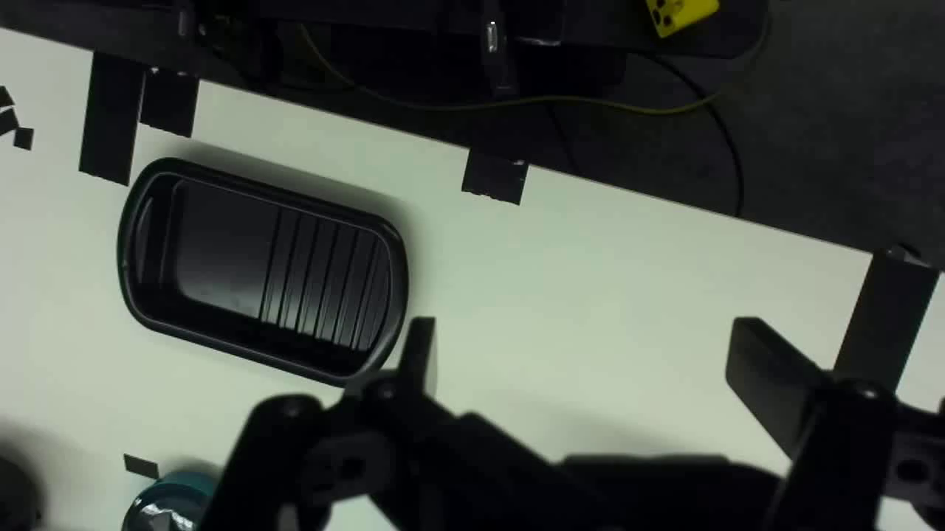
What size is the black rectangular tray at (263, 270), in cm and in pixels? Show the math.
Actual size: about 25.6 cm
Edge pixels: (119, 233), (403, 314)
Size in pixels = sqrt((403 - 119)^2 + (314 - 233)^2) = 295 px
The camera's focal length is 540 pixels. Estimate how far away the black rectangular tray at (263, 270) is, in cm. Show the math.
Distance = focal length * actual size / size in pixels = 540 * 25.6 / 295 = 46.9 cm
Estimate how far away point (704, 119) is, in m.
1.118
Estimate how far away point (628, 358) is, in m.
0.456
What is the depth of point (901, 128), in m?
1.073
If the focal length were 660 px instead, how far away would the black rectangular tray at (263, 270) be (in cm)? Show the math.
Distance = focal length * actual size / size in pixels = 660 * 25.6 / 295 = 57.3 cm
